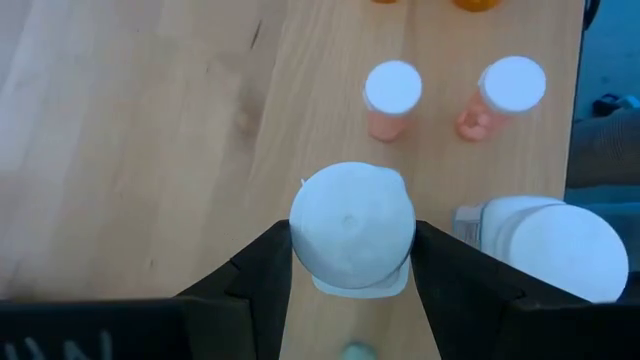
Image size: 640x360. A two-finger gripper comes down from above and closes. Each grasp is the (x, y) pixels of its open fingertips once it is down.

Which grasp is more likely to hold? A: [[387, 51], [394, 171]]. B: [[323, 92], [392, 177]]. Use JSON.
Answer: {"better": "A", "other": "slips"}

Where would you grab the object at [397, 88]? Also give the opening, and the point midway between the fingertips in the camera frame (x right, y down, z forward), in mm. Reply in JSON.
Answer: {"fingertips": [[346, 104], [432, 116]], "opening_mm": 48, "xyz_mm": [37, -41, 180]}

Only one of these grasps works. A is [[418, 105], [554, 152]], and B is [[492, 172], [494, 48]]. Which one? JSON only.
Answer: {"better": "B", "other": "blocked"}

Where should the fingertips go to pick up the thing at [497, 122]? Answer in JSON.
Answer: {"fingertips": [[454, 79], [526, 139]]}

